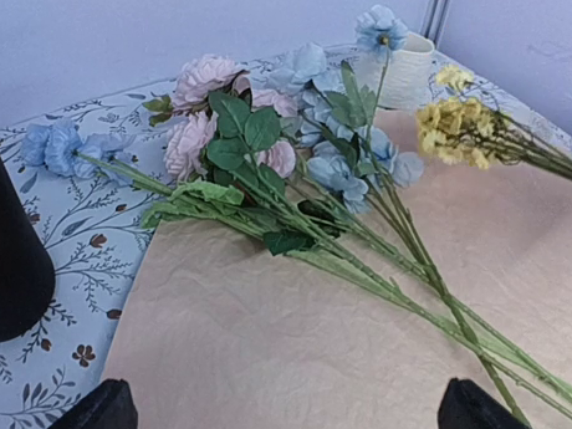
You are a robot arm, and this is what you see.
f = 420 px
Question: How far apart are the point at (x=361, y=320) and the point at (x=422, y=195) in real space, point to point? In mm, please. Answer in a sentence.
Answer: A straight line from the point at (x=361, y=320) to the point at (x=422, y=195) would be 162 millimeters long.

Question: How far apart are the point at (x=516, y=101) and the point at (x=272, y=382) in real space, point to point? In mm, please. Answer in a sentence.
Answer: A straight line from the point at (x=516, y=101) to the point at (x=272, y=382) would be 611 millimeters long.

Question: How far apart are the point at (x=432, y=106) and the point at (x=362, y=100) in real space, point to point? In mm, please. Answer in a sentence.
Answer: A straight line from the point at (x=432, y=106) to the point at (x=362, y=100) would be 66 millimeters long.

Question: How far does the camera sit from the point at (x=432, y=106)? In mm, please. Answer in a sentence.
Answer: The point at (x=432, y=106) sits 367 millimeters from the camera.

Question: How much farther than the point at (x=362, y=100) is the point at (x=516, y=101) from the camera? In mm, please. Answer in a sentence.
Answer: The depth gap between the point at (x=362, y=100) and the farther point at (x=516, y=101) is 236 millimeters.

